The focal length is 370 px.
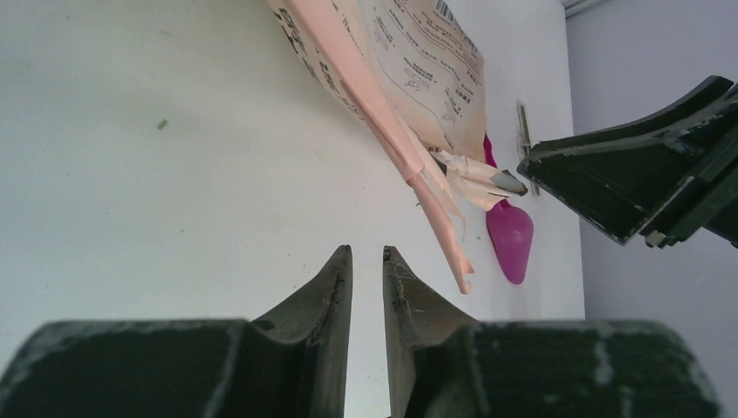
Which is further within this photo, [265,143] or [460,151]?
[460,151]

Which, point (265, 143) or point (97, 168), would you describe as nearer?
point (97, 168)

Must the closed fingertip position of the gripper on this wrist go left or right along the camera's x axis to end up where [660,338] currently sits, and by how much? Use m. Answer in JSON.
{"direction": "right", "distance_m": 0.027}

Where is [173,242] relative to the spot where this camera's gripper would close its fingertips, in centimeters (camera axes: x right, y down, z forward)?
(-12.3, 0.2, 8.5)

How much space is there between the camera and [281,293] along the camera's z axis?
28.1cm

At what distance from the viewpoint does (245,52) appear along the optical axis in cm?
28.1

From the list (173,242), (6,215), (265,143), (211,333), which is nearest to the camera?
(211,333)

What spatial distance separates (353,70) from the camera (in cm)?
12.6

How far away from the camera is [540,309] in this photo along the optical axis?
0.571 meters

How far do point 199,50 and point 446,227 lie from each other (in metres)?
0.218

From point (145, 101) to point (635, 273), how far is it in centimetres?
80.0

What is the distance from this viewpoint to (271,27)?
0.983 feet

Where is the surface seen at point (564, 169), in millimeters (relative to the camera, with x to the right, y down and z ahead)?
(127, -27, 244)

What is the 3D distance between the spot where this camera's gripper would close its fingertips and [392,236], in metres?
0.220

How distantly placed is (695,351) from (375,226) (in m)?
0.633

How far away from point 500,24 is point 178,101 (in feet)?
1.702

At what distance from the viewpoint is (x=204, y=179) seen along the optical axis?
0.252 metres

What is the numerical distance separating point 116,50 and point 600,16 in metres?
0.904

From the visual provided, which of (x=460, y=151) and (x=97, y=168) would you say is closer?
(x=97, y=168)

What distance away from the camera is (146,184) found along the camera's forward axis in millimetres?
228

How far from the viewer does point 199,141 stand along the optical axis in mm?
252

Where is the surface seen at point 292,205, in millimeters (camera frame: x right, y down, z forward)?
(-62, -4, 296)

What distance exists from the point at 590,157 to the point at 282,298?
0.233 meters

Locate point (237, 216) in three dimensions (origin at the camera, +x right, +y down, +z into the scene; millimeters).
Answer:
(-95, 4, 264)

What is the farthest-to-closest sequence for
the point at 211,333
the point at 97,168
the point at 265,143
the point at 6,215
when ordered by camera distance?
the point at 265,143
the point at 97,168
the point at 6,215
the point at 211,333

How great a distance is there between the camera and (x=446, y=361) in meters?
0.042

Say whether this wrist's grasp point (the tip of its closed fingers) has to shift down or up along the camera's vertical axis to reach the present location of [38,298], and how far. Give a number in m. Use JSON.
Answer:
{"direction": "down", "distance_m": 0.027}
